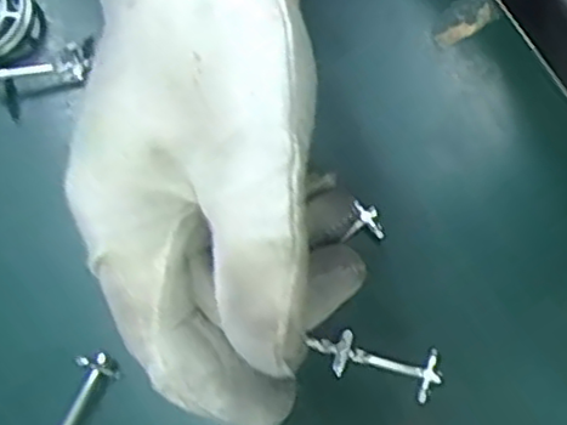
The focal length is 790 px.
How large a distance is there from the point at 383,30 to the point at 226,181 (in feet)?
0.453

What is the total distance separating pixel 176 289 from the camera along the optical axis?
21.6cm

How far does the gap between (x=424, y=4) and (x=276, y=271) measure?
16.3cm

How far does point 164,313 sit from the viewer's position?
21.5 cm

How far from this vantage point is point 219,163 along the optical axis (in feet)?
0.669

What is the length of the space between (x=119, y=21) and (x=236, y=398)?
109mm

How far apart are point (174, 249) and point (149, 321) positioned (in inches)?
0.80

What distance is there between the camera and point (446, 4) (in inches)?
12.58

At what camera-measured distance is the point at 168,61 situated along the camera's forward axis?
0.209 meters

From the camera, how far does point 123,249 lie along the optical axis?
0.693 ft

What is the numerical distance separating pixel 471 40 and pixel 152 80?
0.160 metres

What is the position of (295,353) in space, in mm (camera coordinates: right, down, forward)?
(3, 36, 204)

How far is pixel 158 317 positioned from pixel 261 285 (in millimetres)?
32

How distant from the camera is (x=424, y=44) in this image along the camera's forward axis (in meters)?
0.318

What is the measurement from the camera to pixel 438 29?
0.318 m

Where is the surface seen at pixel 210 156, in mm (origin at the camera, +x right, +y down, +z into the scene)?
(-18, -14, 204)

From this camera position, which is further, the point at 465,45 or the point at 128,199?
the point at 465,45

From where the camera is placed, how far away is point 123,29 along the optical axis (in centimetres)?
21.9

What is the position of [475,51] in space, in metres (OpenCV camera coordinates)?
(0.079, -0.067, 0.319)

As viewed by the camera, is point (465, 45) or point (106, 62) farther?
point (465, 45)
